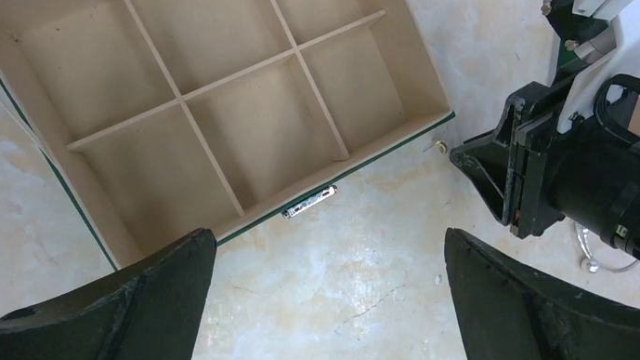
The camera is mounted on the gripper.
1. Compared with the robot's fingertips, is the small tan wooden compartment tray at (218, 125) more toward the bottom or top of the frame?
top
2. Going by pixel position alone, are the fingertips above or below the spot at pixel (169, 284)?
above
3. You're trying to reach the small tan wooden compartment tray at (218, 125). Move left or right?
left
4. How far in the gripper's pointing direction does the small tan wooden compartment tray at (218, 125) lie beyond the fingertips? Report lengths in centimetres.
around 13.0 cm
